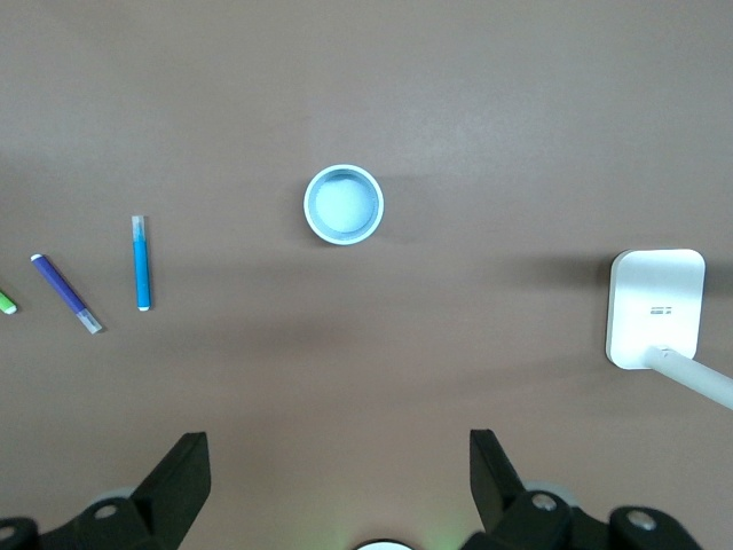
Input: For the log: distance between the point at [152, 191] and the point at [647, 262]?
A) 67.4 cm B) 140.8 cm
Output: A) 67.4 cm
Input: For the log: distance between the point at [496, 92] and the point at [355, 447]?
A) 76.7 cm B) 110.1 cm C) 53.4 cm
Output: C) 53.4 cm
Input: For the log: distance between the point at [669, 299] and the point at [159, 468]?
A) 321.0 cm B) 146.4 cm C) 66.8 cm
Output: C) 66.8 cm
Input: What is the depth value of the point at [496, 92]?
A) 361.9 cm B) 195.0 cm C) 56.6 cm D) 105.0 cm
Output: C) 56.6 cm
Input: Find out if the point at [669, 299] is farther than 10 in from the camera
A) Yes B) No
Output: A) Yes
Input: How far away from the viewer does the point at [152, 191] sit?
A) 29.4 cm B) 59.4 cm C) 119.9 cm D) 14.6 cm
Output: B) 59.4 cm
